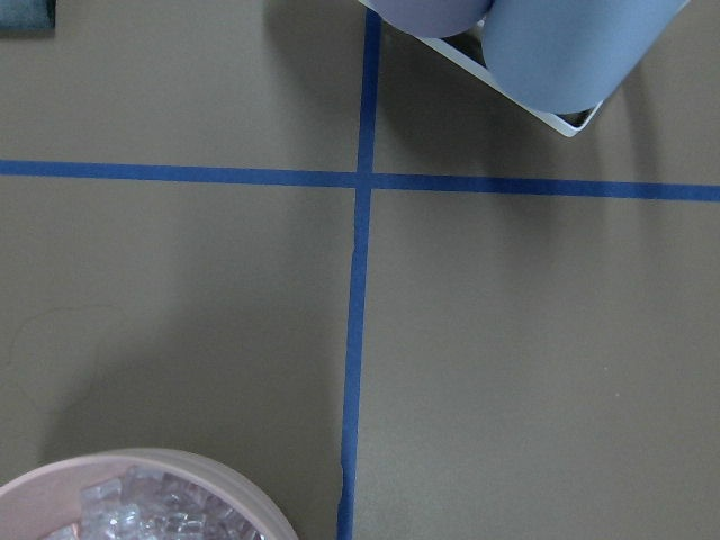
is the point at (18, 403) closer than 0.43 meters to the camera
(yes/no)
yes
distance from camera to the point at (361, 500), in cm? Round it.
33 centimeters
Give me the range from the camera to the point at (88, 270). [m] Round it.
0.34 meters
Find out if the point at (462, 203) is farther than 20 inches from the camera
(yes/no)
no
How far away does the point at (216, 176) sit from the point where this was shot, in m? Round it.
0.34 meters
